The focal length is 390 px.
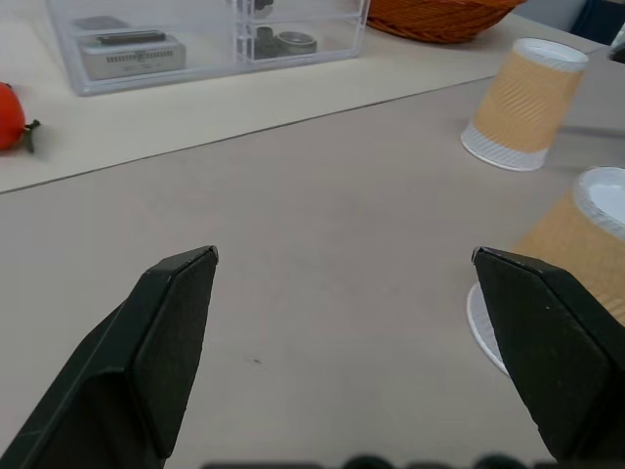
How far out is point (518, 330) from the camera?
8.2cm

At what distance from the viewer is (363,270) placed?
0.212 metres

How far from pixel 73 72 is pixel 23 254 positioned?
0.185 m

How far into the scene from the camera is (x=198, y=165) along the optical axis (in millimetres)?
264

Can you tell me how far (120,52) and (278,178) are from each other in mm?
186

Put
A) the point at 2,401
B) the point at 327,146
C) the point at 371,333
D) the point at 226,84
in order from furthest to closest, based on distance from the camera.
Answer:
the point at 226,84, the point at 327,146, the point at 371,333, the point at 2,401

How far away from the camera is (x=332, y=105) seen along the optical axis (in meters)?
0.358

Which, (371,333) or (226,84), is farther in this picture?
(226,84)

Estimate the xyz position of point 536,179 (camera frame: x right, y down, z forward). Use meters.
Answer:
(0.178, -0.045, 0.306)

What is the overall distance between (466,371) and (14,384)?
0.612 feet

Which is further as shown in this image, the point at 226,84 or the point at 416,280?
the point at 226,84

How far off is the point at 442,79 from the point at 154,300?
454 mm

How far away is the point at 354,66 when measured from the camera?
44.0 cm

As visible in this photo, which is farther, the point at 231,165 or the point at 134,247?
the point at 231,165

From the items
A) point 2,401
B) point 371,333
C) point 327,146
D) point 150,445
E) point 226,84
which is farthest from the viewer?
point 226,84

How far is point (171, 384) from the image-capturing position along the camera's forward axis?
0.231 feet

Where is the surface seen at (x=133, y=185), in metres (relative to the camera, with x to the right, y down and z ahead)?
(-0.113, -0.032, 0.242)

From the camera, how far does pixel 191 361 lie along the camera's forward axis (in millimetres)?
81

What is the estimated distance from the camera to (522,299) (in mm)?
80

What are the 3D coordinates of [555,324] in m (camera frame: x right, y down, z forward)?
(0.044, 0.016, 0.070)

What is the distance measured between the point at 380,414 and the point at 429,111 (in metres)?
0.303

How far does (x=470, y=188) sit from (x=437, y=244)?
77 millimetres

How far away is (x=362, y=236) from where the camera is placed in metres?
0.231
